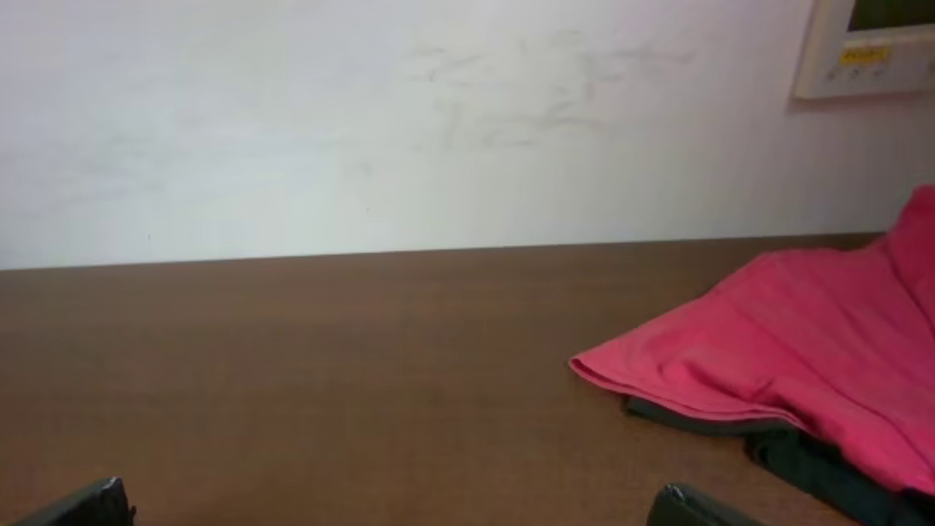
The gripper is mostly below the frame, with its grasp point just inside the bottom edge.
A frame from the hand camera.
- From the wrist camera, does the red cloth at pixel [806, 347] show up left or right of the gripper?
[A] right
[B] left
- [A]
- Does the end effector need a leftward or rightward shift to align with the dark garment at pixel [900, 514]?
[A] right
[B] left
- [A]
- If the hand keeps moving straight where it points, how far until the fingertips are level with the dark garment at pixel [900, 514]?
[A] 5.3 inches
[B] 2.5 inches
- [A]
